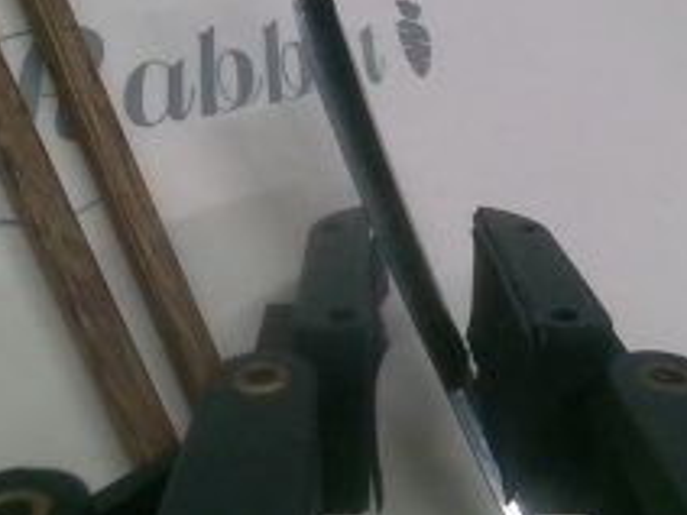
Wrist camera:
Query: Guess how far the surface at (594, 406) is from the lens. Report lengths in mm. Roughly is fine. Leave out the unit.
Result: 74
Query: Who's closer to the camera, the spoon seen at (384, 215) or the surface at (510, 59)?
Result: spoon seen at (384, 215)
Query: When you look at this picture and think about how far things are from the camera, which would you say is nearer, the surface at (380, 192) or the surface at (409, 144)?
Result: surface at (380, 192)
